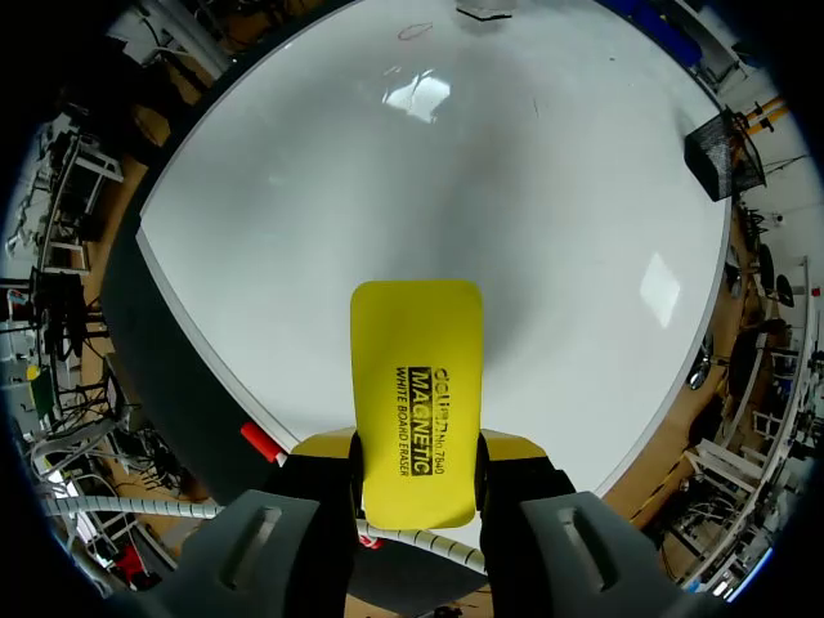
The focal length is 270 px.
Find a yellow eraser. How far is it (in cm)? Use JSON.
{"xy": [416, 328], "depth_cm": 9.1}
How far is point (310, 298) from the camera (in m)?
0.174
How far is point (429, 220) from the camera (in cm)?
17.0
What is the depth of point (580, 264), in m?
0.165
